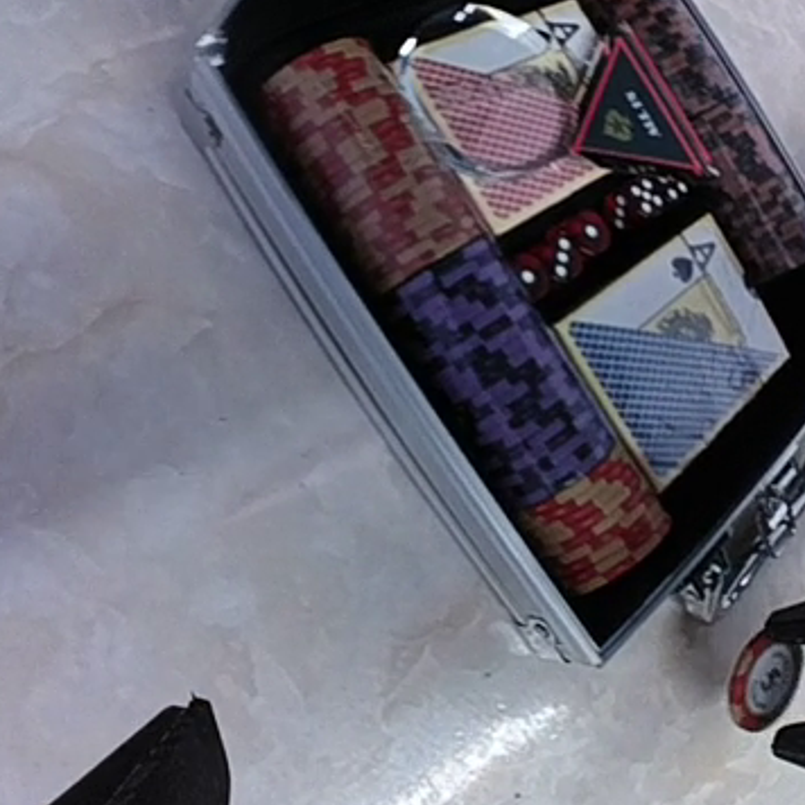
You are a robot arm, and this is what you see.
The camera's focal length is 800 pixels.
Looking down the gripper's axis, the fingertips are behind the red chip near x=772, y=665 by 11.4 centimeters.
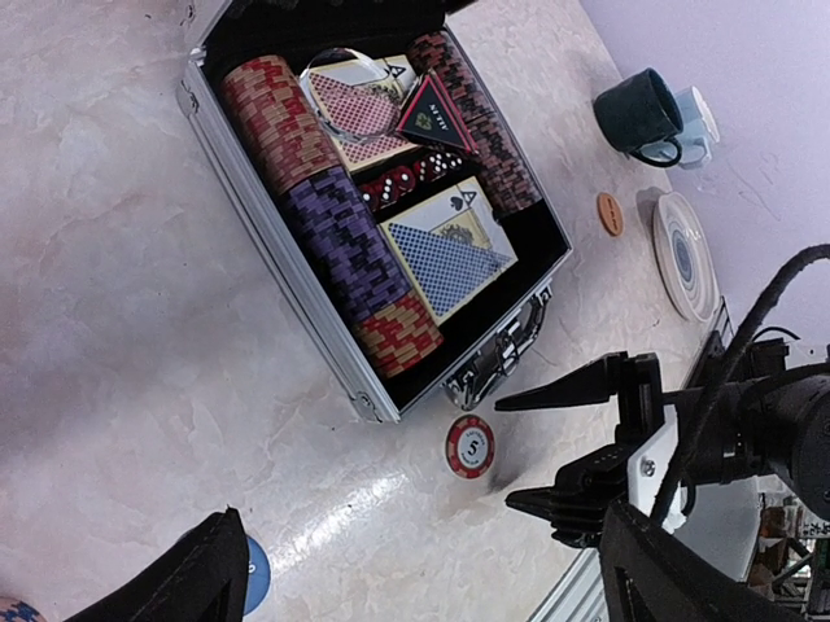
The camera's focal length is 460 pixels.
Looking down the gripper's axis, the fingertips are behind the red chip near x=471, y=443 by 15.4 centimeters.
